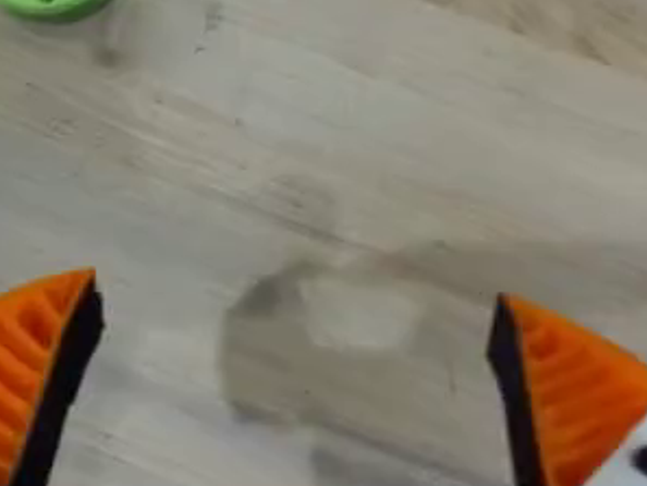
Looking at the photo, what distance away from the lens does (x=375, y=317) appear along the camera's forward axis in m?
0.42

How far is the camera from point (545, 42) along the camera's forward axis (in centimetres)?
42.0

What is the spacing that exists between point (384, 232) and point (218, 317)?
0.322ft

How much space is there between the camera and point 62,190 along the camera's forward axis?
0.42 metres

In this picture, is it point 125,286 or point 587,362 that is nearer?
point 587,362

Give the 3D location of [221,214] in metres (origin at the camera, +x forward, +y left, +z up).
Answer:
(0.422, 0.055, 0.015)

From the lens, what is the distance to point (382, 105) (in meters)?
0.42

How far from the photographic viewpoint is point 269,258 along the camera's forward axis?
421 mm

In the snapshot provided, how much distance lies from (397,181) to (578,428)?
26.3cm

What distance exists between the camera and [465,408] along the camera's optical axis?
0.42 metres

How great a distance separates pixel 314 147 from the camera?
42.2cm

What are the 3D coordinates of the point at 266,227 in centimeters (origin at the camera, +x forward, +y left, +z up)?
(42.1, 3.1, 0.8)

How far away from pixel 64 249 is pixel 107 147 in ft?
0.20

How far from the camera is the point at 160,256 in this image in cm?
42.2

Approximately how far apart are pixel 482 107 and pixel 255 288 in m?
0.15

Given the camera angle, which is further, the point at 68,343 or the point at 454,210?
the point at 454,210

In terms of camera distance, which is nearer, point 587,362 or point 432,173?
point 587,362

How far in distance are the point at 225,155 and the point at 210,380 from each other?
0.393 feet

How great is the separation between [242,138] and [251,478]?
180 mm

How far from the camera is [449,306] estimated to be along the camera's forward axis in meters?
0.42

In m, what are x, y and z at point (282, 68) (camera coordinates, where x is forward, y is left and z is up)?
(0.423, 0.023, 0.093)
